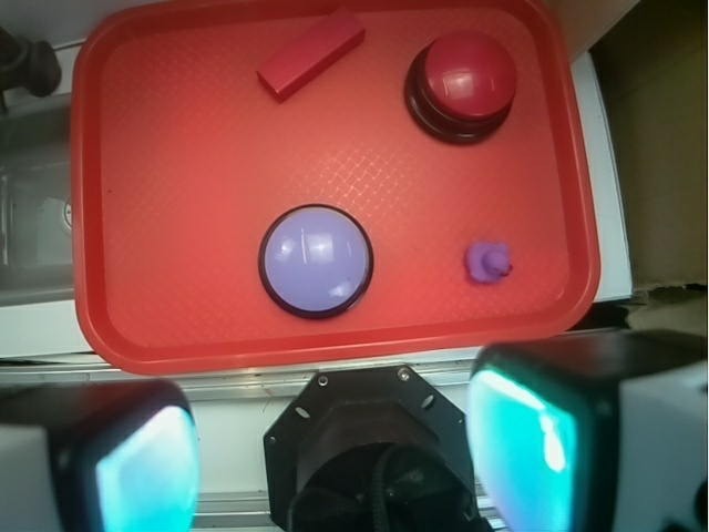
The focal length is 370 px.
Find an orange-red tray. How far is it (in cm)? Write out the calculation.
Pixel: (178, 155)
Edges: (72, 195), (584, 152)
Size in the image = √((584 - 72)² + (195 - 152)²) = 514 px
Real size ≈ 42.1 cm
Distance = focal length × real size / size in the image = 370 × 42.1 / 514 = 30.3 cm
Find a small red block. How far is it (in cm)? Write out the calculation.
Pixel: (311, 53)
Edges: (299, 37), (323, 69)
Size in the image = √((323 - 299)² + (69 - 37)²) = 40 px
Real size ≈ 3.3 cm
Distance = focal length × real size / size in the image = 370 × 3.3 / 40 = 30.5 cm
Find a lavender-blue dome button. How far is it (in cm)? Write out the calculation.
Pixel: (318, 261)
Edges: (315, 204), (315, 318)
Size in the image = 318 - 204 = 114 px
Real size ≈ 8.4 cm
Distance = focal length × real size / size in the image = 370 × 8.4 / 114 = 27.3 cm
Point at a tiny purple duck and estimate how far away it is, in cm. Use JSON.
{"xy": [487, 263], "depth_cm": 28.4}
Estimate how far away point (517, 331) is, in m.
0.284
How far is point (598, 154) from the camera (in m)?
0.314
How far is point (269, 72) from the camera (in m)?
0.290
